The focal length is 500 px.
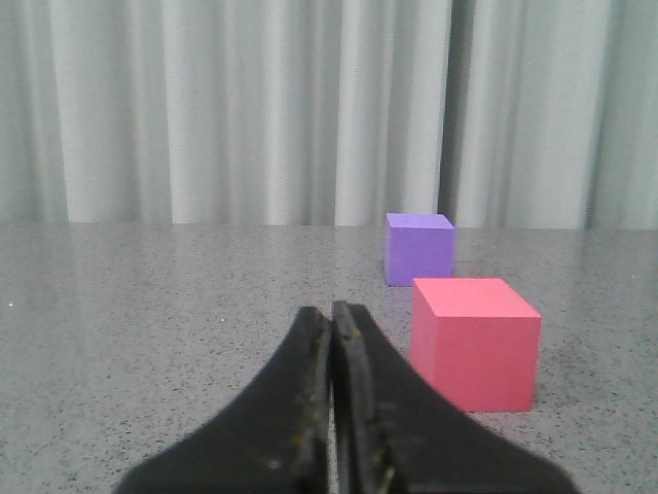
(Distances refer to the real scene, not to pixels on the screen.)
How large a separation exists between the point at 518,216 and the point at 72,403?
0.642 m

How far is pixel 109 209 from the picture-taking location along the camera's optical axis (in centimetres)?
73.1

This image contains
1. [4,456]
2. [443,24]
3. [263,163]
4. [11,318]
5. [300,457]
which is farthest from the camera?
[263,163]

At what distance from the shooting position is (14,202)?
0.730 m

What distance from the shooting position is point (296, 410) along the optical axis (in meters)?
0.073

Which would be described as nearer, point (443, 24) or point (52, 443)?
point (52, 443)

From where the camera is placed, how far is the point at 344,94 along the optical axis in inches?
26.92

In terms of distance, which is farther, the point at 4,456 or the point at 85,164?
the point at 85,164

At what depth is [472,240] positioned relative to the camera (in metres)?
0.664

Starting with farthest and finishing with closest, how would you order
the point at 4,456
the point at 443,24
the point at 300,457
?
the point at 443,24
the point at 4,456
the point at 300,457

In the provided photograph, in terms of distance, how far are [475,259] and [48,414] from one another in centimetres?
44.4

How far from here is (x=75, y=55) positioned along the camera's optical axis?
0.666m

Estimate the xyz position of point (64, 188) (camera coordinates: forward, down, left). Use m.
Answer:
(0.718, -0.050, 0.375)

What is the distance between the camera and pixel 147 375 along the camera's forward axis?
0.332 meters

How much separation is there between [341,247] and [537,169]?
32.6 centimetres

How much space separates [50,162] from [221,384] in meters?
0.549

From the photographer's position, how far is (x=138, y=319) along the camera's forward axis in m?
0.414

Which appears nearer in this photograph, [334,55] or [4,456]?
[4,456]

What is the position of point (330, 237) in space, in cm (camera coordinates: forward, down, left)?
(66.4, 1.7, -0.1)

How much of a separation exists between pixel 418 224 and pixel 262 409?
1.406 ft

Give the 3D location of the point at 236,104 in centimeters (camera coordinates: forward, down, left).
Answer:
(71.4, -16.9, 13.1)

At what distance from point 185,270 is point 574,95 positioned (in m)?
0.557

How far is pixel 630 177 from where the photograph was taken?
0.738 metres
